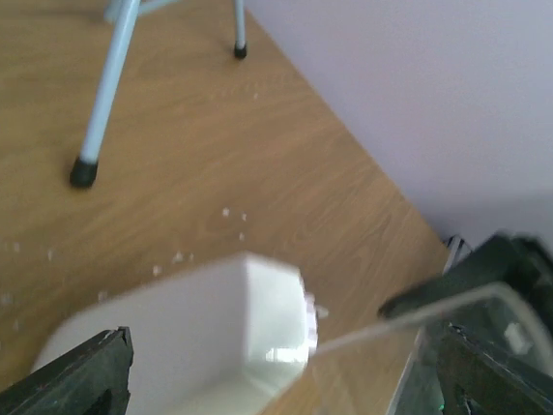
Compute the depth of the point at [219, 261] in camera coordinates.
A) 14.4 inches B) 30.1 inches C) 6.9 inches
A) 14.4 inches

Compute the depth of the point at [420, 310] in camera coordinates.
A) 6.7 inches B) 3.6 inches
A) 6.7 inches

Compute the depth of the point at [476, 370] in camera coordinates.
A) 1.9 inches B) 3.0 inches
B) 3.0 inches

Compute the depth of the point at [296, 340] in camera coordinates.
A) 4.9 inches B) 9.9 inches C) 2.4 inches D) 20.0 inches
A) 4.9 inches

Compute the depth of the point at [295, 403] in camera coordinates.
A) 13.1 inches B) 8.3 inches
A) 13.1 inches

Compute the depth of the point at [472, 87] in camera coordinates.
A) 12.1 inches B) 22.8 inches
B) 22.8 inches

